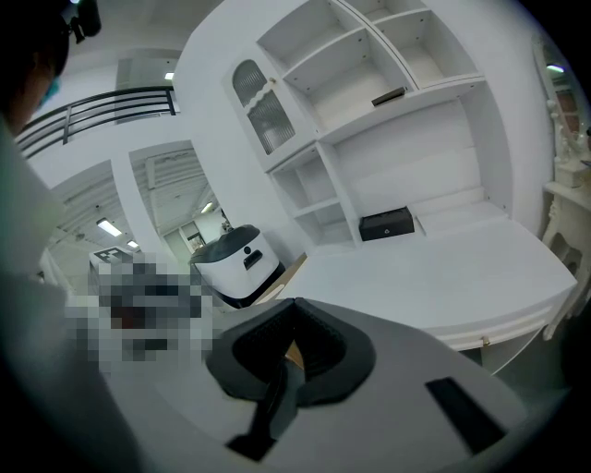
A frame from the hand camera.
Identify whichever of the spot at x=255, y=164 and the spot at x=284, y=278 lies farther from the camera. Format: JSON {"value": "spot at x=255, y=164"}
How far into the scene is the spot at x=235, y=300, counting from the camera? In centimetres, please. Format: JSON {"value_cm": 78.5}
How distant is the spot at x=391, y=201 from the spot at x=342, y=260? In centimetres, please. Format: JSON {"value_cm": 39.2}
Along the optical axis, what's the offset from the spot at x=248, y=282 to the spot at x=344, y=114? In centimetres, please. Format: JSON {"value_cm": -29.5}
